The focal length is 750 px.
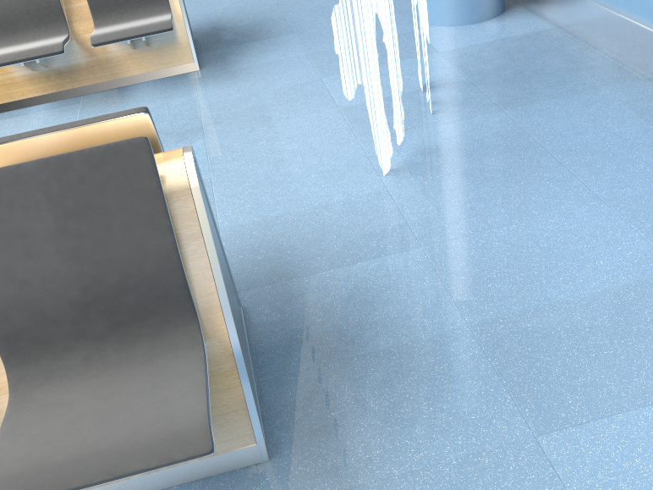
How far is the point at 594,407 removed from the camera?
2045 millimetres

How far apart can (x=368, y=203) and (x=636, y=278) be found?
3.69 feet

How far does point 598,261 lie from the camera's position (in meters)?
2.58

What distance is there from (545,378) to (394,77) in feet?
5.28

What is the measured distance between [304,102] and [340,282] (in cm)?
175

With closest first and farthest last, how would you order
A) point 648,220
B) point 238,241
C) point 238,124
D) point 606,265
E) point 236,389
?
1. point 236,389
2. point 606,265
3. point 648,220
4. point 238,241
5. point 238,124

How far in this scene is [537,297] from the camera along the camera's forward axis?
2470 millimetres

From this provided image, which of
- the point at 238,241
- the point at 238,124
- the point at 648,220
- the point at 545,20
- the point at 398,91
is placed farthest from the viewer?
the point at 545,20

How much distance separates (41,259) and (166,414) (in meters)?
0.49

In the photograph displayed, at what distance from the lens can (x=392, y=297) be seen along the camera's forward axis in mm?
2591

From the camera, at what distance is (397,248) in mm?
2837

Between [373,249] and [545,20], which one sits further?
[545,20]

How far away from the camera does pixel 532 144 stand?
3365 millimetres

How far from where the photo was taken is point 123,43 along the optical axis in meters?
4.84

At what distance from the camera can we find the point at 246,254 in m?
2.97

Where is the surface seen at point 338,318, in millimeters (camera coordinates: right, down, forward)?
(42, 249, 2540)

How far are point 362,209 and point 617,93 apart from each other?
59.7 inches

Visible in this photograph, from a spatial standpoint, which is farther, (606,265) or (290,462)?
(606,265)

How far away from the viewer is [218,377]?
6.58ft

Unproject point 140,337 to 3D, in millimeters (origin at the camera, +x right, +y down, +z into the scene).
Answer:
(-472, 235, 1918)

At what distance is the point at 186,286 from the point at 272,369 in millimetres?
600

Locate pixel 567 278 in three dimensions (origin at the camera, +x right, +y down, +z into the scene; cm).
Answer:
(81, 11, 253)

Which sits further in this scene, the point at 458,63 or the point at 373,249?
the point at 458,63
